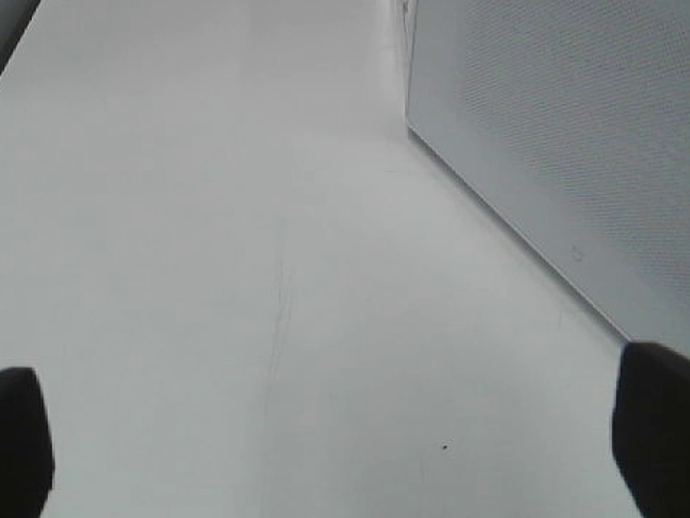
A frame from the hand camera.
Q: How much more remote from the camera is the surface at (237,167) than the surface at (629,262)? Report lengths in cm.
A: 14.7
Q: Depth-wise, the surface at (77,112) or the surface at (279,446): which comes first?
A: surface at (279,446)
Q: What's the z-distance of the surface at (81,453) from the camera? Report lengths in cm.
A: 39.6
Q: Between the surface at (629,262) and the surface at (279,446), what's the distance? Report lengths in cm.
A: 21.5
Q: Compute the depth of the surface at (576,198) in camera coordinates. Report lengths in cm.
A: 40.8
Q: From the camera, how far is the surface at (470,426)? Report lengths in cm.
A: 40.5
